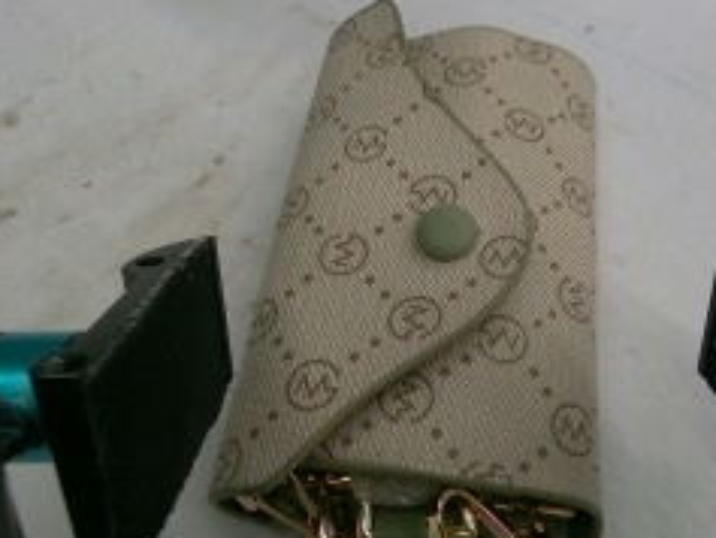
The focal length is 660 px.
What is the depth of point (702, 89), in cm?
17.3
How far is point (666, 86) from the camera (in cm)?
17.3
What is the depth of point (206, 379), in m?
0.10
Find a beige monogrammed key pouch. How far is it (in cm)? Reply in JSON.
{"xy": [412, 439], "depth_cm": 9.7}
